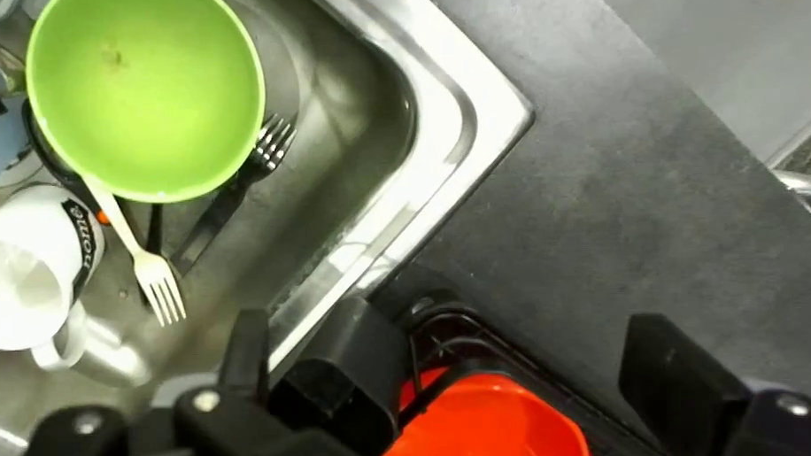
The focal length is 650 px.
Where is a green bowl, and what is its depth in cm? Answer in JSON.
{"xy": [144, 84], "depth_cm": 44.5}
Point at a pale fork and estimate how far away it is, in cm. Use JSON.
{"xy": [151, 271], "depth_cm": 53.9}
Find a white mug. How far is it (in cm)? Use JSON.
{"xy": [12, 274], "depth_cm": 44.3}
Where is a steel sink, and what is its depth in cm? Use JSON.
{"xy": [482, 103], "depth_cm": 36.0}
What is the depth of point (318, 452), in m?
0.093
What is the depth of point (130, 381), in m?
0.557
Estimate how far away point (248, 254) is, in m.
0.531
